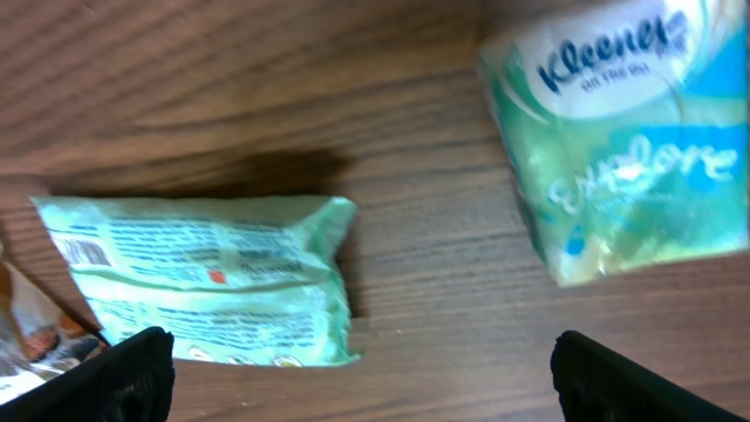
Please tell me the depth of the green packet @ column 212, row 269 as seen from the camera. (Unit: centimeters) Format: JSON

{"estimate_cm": 13.2}

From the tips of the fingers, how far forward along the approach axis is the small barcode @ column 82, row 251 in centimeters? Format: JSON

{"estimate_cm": 5.2}

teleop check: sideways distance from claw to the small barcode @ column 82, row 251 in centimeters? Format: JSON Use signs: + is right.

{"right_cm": -11.1}

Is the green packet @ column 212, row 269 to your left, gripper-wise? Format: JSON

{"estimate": true}

